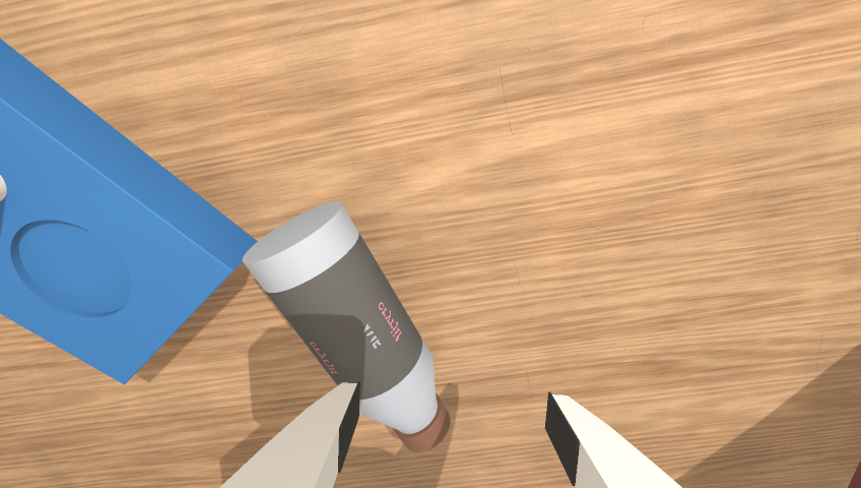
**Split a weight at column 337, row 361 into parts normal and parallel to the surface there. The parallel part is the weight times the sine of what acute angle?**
13°

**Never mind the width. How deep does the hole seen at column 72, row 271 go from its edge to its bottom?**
0.4 cm

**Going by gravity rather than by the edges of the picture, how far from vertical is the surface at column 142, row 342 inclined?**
90°

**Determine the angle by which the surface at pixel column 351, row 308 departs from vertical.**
57°

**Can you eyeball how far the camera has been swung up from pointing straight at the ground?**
26°

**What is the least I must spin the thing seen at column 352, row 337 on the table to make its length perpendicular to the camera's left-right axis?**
25°

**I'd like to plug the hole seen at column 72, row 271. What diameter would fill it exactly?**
4.9 cm

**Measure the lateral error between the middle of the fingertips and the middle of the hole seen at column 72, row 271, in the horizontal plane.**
16.4 cm

